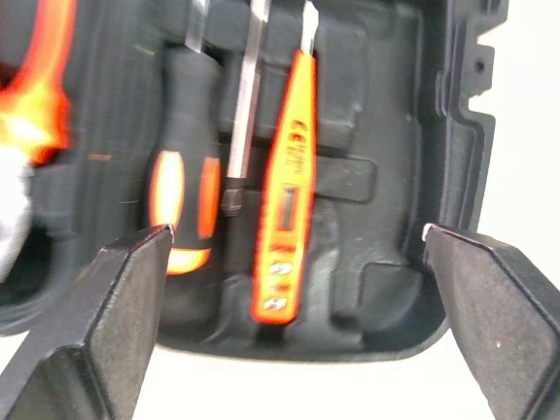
The estimated depth of the orange-black handle at (185, 169) from the camera is 14.0 cm.
The estimated depth of the slim all-orange screwdriver at (288, 187) from the camera is 14.8 cm.
The estimated depth of the point at (49, 120) from the camera is 13.1 cm.
The estimated depth of the point at (500, 367) from the camera is 7.4 cm.
The estimated depth of the point at (387, 102) from the camera is 17.1 cm.
The estimated depth of the point at (402, 124) from the camera is 17.2 cm.
